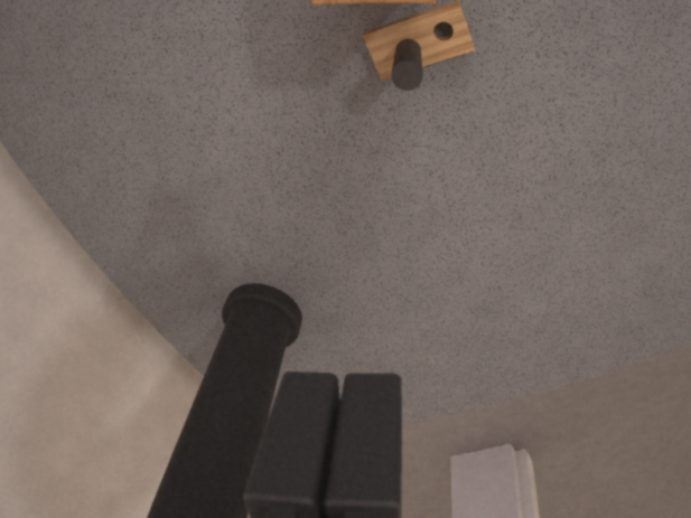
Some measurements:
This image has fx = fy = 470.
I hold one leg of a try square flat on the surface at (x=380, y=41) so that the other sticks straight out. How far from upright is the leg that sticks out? 0°
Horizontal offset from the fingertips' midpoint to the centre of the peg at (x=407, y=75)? 1 cm
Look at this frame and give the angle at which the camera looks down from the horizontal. 51°
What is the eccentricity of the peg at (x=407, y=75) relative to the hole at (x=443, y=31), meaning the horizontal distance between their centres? 3 cm
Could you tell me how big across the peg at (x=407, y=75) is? 2 cm
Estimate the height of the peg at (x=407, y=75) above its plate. 7 cm
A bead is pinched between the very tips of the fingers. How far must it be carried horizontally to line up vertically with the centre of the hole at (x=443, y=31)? 3 cm
